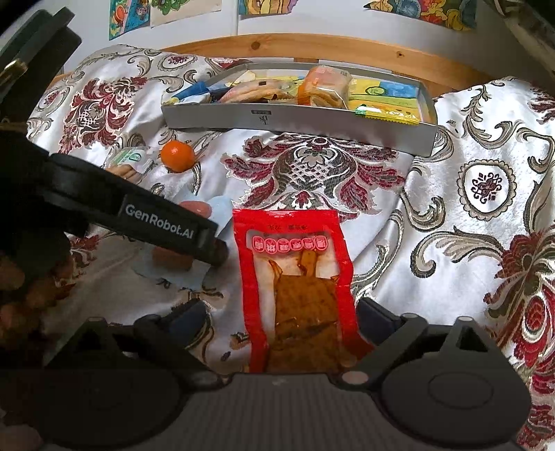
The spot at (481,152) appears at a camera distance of 191 mm.
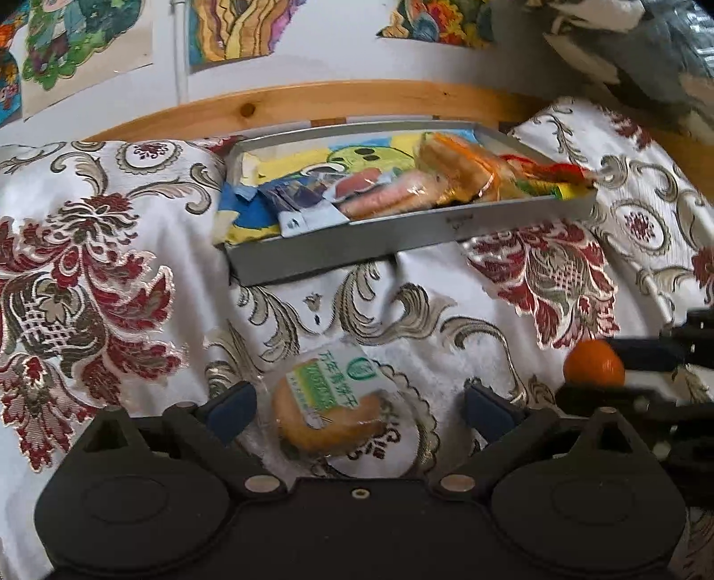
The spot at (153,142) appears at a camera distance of 252 mm.
